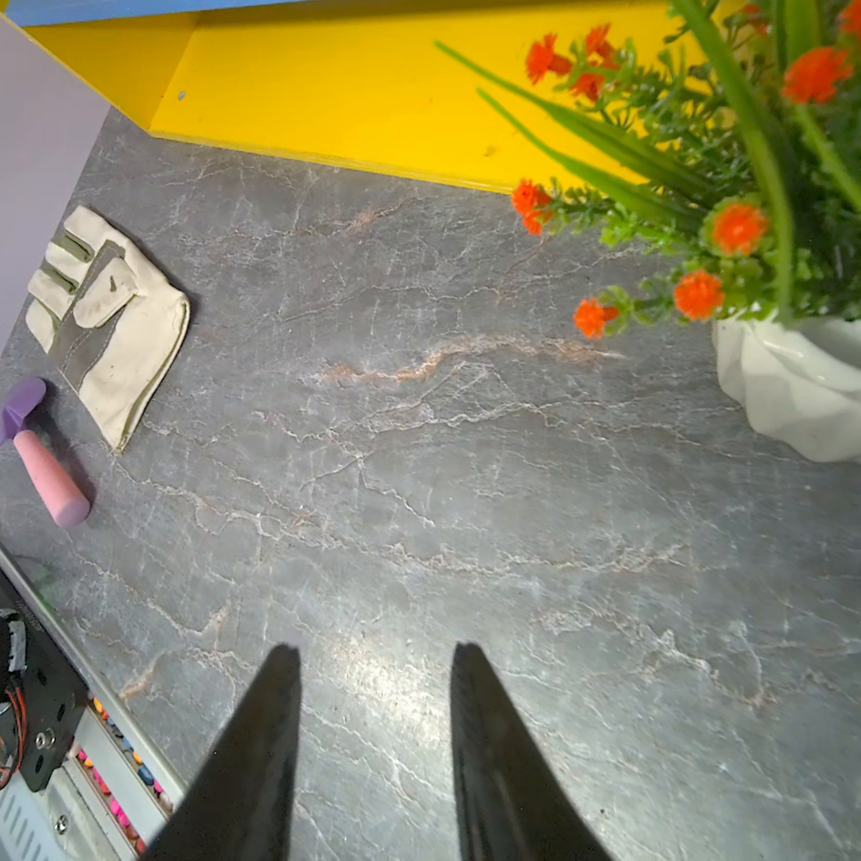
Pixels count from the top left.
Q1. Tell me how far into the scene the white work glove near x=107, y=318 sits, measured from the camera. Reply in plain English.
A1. That's 459 mm.

